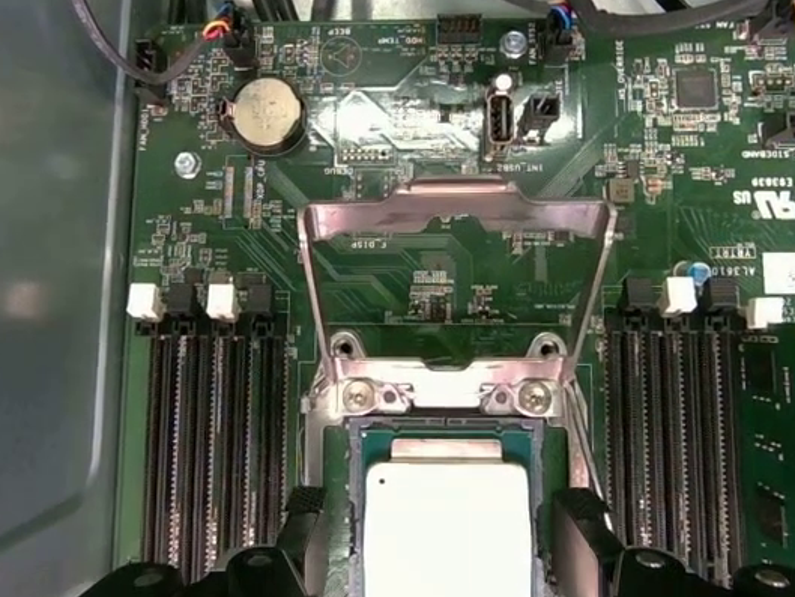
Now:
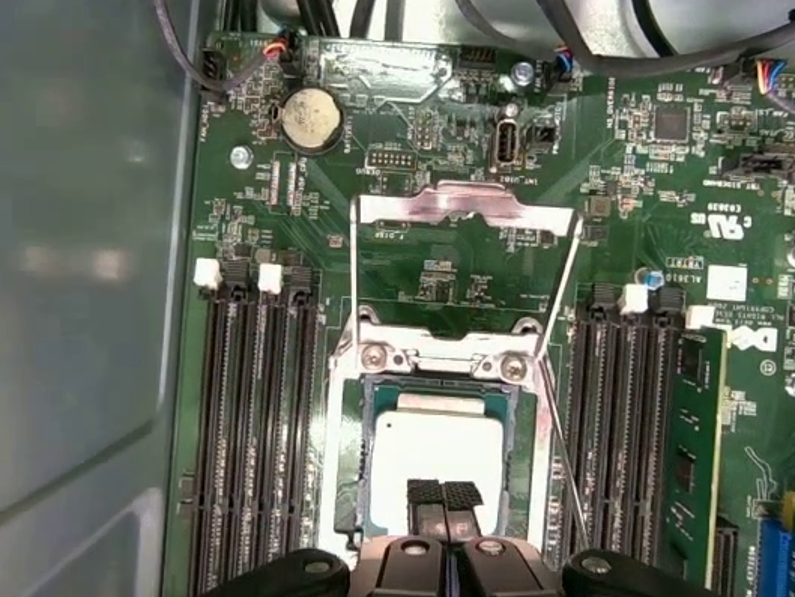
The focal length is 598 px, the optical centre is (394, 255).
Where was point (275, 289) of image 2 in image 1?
[229, 316]
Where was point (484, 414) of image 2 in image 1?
[502, 458]
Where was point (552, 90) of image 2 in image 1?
[550, 61]
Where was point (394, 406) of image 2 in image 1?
[387, 456]
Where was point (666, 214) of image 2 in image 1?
[702, 195]
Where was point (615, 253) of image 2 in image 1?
[645, 246]
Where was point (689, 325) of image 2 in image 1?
[752, 324]
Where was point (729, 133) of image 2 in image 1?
[766, 94]
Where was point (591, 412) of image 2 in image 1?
[637, 447]
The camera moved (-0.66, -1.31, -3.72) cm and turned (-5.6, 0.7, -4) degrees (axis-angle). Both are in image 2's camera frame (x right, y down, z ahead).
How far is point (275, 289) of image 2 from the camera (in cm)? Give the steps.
In image 1: (229, 316)
Lens distortion: small
Without the rotation = (229, 316) rotated by (5.6, -0.7, 4) degrees = (220, 246)
Disparity in x = 220 - 275 = -55 px
Pixels from centre = 220 - 394 = -174 px
Depth = (focal length · move right - pixels from centre · move ahead) / disparity = (598 · (-0.66) - (-174) · (-3.72)) / (-55) = (-394.68 - 647.28) / (-55) = -1041.96 / (-55) = 18.9 cm
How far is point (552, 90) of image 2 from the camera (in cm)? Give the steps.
In image 1: (550, 61)
Lens distortion: small
Without the rotation = (550, 61) rotated by (5.6, -0.7, 4) degrees = (563, 7)
Disparity in y = 7 - 90 = -83 px
Pixels from centre = 7 - 255 = -248 px
Depth = (focal length · move down - pixels from centre · move ahead) / disparity = (598 · (-1.31) - (-248) · (-3.72)) / (-83) = (-783.38 - 922.56) / (-83) = -1705.94 / (-83) = 20.6 cm
